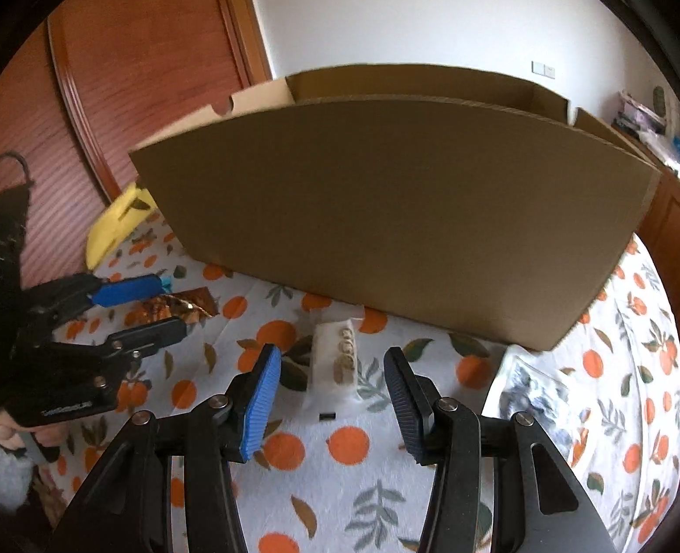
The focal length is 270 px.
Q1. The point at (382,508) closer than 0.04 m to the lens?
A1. Nope

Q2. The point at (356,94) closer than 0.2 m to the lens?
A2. Nope

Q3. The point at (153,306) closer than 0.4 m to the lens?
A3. Yep

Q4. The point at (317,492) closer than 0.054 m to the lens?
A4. Nope

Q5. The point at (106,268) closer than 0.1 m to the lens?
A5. Nope

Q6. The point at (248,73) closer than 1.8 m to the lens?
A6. Yep

